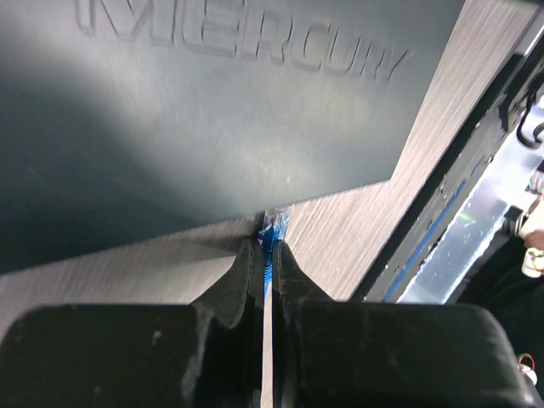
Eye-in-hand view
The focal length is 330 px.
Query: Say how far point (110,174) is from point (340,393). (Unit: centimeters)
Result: 5.7 cm
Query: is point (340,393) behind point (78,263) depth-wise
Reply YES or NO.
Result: NO
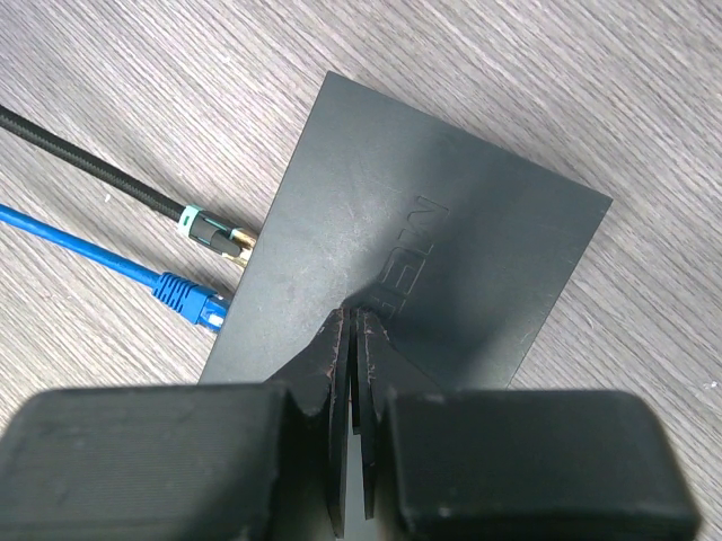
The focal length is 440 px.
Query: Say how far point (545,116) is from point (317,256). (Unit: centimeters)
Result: 9.6 cm
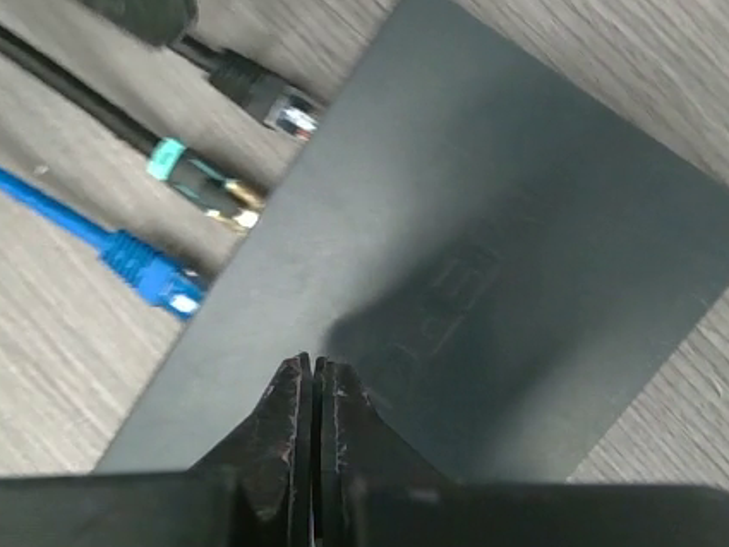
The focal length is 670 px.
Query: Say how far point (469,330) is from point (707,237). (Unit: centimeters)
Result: 5.6 cm
